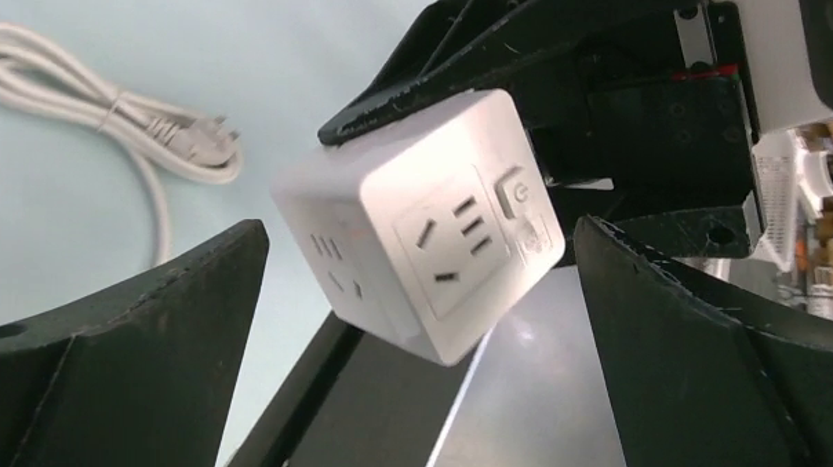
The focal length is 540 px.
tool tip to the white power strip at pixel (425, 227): 0.013 m
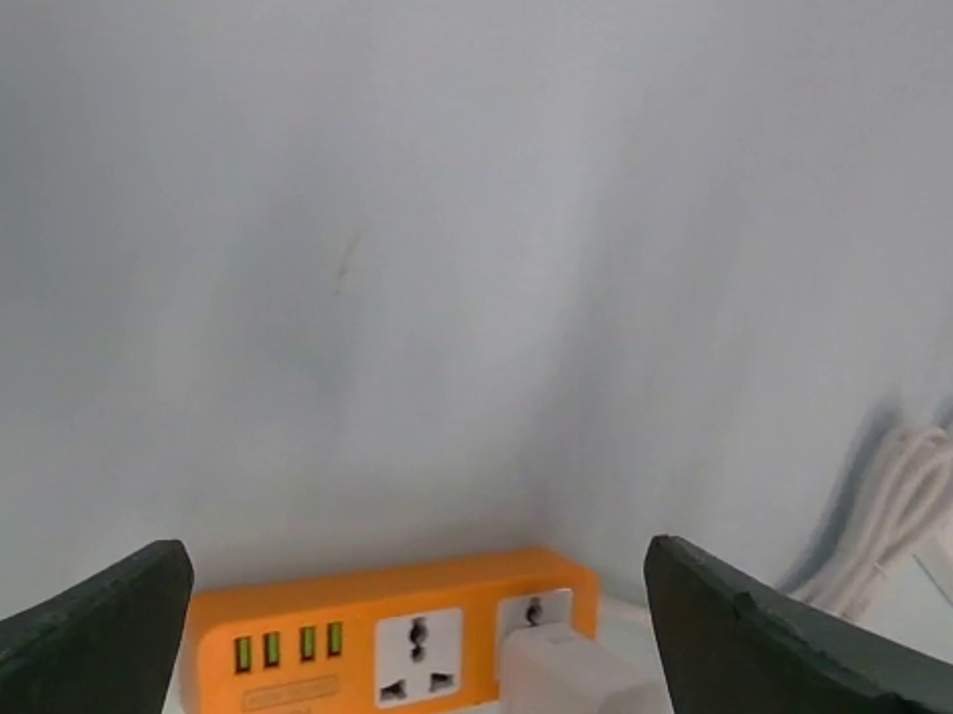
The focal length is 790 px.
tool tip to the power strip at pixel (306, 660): 0.129 m
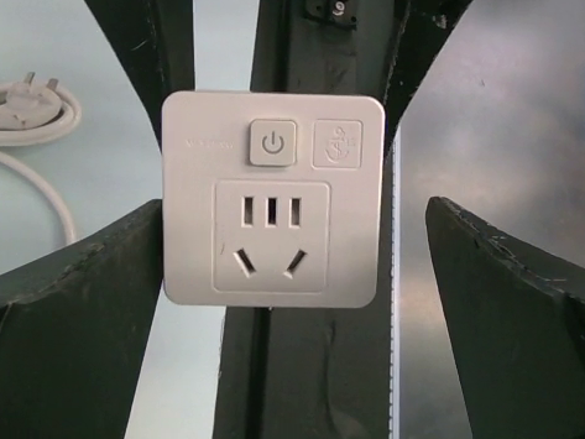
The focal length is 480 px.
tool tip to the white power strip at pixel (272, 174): 0.030 m
